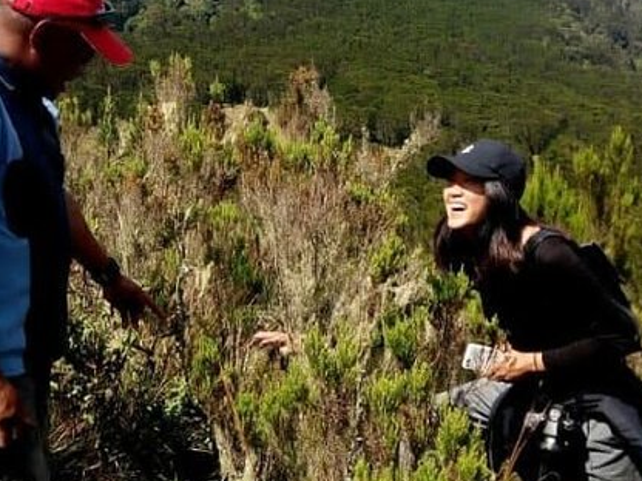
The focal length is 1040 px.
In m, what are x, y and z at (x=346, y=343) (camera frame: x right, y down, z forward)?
(0.06, 0.23, 2.33)

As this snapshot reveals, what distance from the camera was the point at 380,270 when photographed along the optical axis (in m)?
3.49

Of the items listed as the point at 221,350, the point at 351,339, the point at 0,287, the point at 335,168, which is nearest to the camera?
the point at 0,287

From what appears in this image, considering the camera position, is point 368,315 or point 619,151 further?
point 619,151

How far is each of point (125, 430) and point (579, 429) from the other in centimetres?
130

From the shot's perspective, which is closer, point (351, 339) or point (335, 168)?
point (351, 339)

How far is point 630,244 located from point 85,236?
3.73 metres

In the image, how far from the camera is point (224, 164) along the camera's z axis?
4.87 m

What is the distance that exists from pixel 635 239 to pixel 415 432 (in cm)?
383

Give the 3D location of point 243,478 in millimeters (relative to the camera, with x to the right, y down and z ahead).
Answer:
(-195, 596, 2599)

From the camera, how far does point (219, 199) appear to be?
4.73 metres

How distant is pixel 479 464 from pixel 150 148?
319 centimetres

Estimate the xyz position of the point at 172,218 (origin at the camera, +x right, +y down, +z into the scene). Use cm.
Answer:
(-59, -9, 407)

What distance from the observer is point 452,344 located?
322 centimetres

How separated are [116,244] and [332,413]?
1970 millimetres

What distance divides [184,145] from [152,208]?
836 millimetres

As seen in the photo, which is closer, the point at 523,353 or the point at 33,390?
the point at 33,390

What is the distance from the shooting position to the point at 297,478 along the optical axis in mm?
2482

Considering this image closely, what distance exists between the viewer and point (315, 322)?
338cm

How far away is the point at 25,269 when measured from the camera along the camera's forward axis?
1997mm

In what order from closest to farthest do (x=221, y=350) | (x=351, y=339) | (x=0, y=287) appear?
(x=0, y=287) < (x=351, y=339) < (x=221, y=350)

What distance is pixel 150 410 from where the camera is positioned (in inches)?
122

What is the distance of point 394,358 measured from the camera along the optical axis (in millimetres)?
2505
